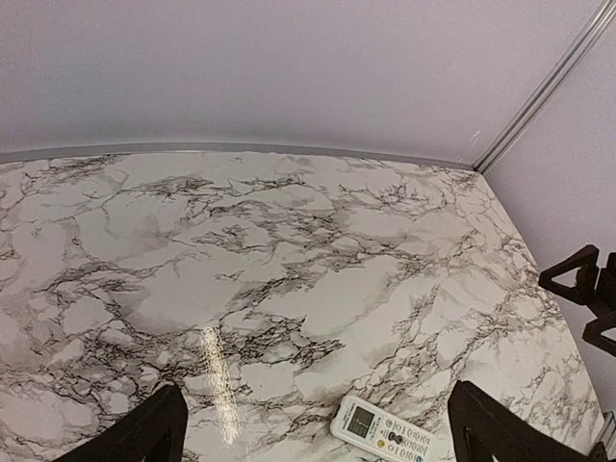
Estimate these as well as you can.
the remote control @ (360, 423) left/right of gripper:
right
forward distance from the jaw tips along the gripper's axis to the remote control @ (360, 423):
12.8 cm
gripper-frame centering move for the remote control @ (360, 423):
4.6 cm right, then 20.8 cm down
